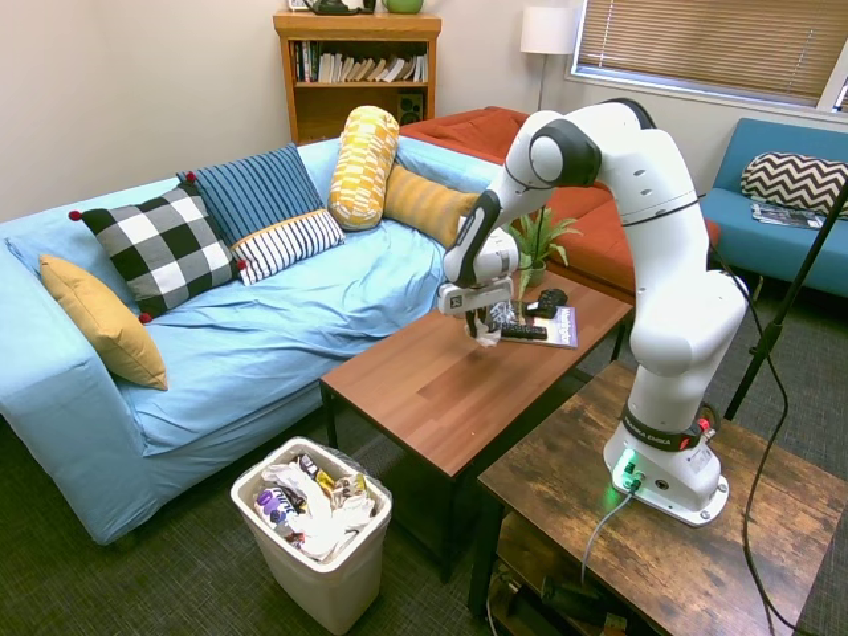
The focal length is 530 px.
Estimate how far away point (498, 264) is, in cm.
113.0
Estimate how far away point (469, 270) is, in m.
1.09
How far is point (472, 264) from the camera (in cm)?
107.9
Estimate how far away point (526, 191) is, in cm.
95.3
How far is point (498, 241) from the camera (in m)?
1.13
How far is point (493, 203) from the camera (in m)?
0.98
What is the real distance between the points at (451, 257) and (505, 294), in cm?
27.8
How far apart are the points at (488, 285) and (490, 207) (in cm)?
34.4
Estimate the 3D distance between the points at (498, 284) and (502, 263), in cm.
18.4
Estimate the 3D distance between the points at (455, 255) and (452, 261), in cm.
1.6
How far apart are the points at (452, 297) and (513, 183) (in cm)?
38.8
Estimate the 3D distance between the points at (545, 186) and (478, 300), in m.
0.42
